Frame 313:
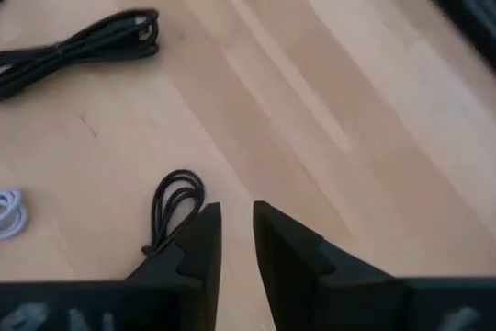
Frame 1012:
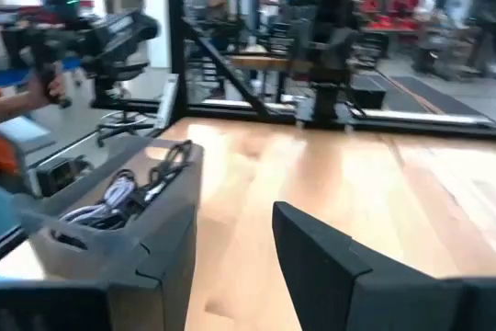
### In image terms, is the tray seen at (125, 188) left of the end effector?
Yes

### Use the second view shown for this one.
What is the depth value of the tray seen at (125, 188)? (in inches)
Depth: 14.9 inches.

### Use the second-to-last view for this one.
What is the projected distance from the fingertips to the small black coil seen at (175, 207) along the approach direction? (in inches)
Around 4.1 inches forward.

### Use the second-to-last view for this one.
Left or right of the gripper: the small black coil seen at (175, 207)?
Confirmed: left.

